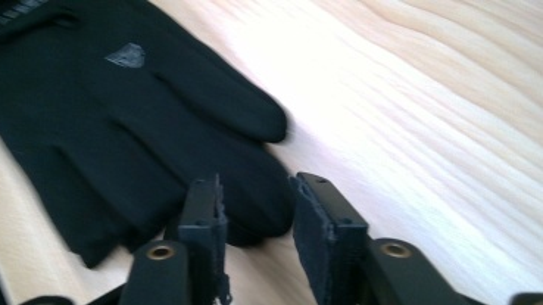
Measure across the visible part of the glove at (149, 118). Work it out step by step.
Real span ≈ 14.6 cm
Endpoints: (4, 138), (273, 101)
Span in the image = √((273 − 4)² + (138 − 101)²) = 272 px
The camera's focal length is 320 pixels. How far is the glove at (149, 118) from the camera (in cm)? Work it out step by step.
Distance = focal length × real span ÷ span in the image = 320 × 14.6 ÷ 272 = 17.2 cm
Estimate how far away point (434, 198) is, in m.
0.132
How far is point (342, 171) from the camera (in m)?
0.142
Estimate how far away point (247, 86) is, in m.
0.161
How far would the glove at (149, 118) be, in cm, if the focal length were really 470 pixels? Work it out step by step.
Distance = focal length × real span ÷ span in the image = 470 × 14.6 ÷ 272 = 25.2 cm
